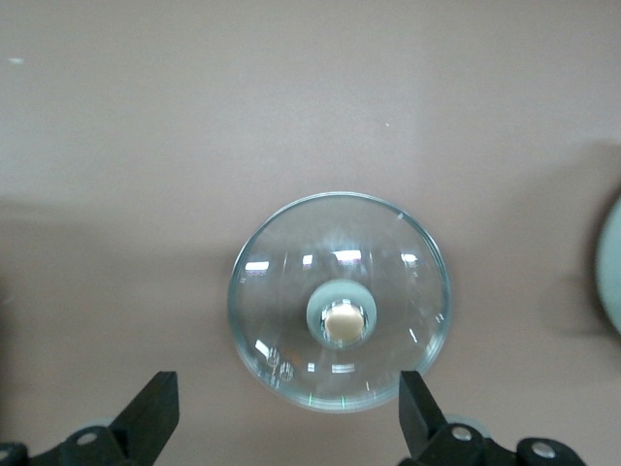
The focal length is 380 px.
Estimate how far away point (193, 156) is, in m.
0.384
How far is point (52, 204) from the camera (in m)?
0.385
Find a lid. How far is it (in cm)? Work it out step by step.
Location: (281, 291)
Endpoints: (261, 380), (418, 223)
Size in pixels = √((418 - 261)² + (380 - 223)²) = 222 px
Real size ≈ 24.3 cm
Depth = focal length · real size / size in pixels = 380 · 24.3 / 222 = 41.6 cm
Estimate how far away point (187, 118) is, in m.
0.379
